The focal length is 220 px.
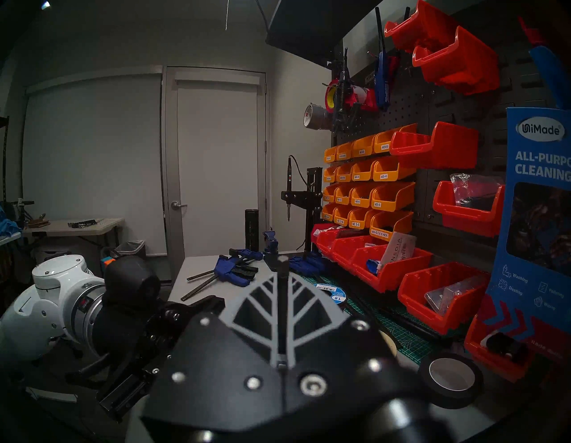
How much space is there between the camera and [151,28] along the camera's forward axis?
182.7cm

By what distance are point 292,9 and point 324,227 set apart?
0.76m

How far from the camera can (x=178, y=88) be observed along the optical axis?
206.9cm

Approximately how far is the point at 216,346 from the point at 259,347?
1.4 centimetres

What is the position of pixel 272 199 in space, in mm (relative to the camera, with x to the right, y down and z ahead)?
(-100, -226, 2373)

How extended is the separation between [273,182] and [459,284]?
2122mm

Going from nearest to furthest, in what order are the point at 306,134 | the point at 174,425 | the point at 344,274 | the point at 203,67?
the point at 174,425, the point at 344,274, the point at 306,134, the point at 203,67

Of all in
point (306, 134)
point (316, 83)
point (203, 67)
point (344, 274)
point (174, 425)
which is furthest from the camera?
point (203, 67)

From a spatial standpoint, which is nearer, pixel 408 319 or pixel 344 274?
pixel 408 319

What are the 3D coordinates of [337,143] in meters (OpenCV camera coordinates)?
(0.237, -0.327, 0.908)

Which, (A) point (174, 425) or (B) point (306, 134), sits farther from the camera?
(B) point (306, 134)

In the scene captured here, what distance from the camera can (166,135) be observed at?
6.887 feet

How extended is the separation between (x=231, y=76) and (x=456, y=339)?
8.736 ft

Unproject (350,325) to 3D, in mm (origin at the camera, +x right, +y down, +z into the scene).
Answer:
(24, 37, 73)

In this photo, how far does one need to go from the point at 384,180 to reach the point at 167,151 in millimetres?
2221

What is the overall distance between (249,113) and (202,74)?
2.070ft

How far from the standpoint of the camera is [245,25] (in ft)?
6.90

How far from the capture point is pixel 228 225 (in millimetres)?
2437

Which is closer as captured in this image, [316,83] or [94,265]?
[316,83]

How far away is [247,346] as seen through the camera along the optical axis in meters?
0.07

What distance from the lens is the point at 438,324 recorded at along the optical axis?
0.956 ft

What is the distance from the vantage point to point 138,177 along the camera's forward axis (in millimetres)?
2116

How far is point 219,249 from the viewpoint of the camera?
2449mm
